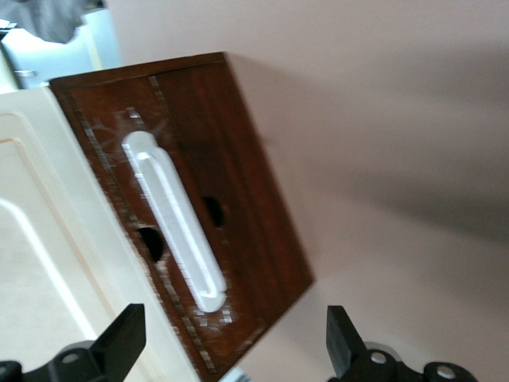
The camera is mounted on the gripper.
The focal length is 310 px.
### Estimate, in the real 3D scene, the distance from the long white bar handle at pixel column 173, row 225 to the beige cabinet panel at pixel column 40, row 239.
Roughly 112 mm in a straight line.

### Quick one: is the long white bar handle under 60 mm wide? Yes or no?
Yes.

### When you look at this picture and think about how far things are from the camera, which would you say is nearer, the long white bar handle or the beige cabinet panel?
That's the beige cabinet panel.

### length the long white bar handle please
Around 214 mm long.

